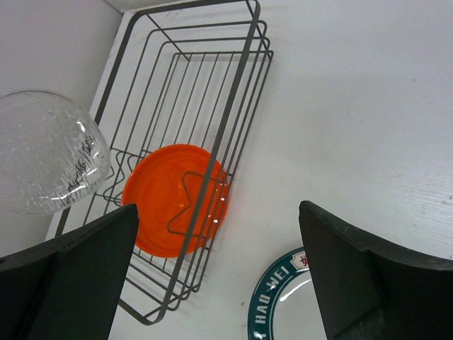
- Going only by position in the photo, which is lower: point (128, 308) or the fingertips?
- point (128, 308)
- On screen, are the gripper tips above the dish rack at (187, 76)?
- no
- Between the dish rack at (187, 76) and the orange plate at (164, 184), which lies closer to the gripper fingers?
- the orange plate
